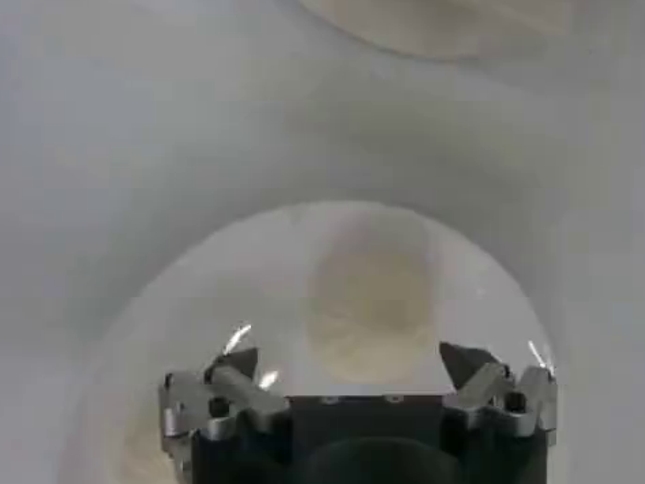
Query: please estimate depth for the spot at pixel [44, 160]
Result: 9.6 inches
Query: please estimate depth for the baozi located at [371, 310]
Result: 11.0 inches
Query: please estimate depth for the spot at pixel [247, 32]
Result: 10.7 inches
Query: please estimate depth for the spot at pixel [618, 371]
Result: 13.0 inches
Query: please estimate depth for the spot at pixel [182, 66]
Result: 10.3 inches
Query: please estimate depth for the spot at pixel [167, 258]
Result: 10.1 inches
